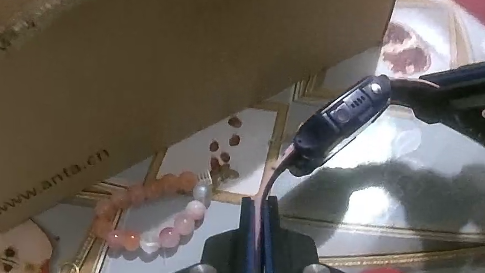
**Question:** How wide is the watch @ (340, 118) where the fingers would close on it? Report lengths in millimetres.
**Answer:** 17mm

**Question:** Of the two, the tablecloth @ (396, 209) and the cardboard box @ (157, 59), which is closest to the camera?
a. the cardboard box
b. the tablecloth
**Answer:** a

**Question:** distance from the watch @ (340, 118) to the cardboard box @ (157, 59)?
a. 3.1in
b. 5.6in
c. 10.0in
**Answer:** a

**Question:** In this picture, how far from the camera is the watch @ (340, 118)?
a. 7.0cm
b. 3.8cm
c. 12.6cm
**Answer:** c

